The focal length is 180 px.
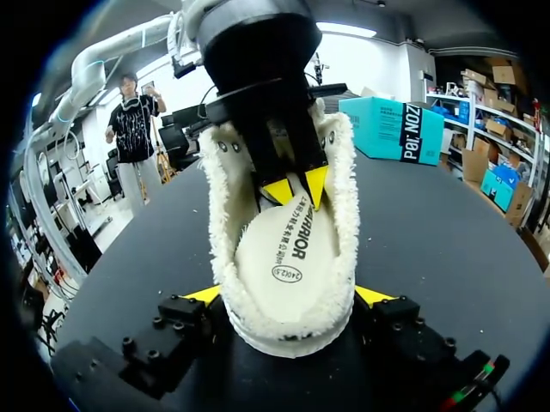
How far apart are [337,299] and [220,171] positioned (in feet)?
0.311

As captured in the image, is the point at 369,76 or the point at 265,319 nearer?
the point at 265,319

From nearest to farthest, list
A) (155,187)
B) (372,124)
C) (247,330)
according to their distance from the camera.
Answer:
(247,330) → (372,124) → (155,187)

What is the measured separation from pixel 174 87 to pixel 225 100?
3895 millimetres

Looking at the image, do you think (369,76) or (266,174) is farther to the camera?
(369,76)

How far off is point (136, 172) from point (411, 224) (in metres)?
1.873

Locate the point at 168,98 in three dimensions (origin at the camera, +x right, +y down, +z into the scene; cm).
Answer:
(-228.1, -233.7, 234.6)

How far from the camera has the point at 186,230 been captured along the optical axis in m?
0.184

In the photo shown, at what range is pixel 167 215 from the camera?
21.8cm

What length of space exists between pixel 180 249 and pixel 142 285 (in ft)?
0.186

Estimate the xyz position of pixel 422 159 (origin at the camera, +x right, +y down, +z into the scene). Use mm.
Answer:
(344, -151, 344)

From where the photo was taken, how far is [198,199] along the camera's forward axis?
9.72 inches

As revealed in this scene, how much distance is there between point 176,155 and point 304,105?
264.2 cm

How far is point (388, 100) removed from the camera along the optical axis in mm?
279

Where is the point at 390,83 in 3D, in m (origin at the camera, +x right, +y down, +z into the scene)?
(1.993, -2.592, 2.291)

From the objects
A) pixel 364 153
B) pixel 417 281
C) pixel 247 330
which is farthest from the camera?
pixel 364 153

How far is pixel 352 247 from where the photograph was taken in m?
0.077

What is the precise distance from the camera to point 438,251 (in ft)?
0.419

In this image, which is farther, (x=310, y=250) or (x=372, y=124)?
(x=372, y=124)

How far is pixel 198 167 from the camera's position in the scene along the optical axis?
398 mm

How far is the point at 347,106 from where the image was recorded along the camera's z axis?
467 millimetres

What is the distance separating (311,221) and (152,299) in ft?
0.472

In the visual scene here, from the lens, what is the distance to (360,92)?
2539 millimetres
